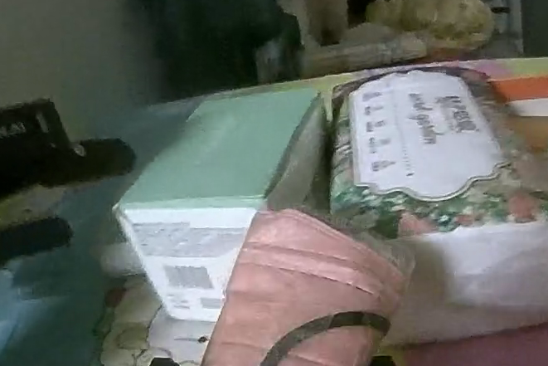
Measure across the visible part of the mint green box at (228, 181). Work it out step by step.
Physical size ≈ 11.6 cm
Opposite edges: (150, 284), (303, 85)
Size in the image = √((303 − 150)² + (284 − 85)²) = 251 px
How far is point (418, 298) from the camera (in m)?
0.17
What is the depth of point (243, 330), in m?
0.12
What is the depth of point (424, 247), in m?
0.16
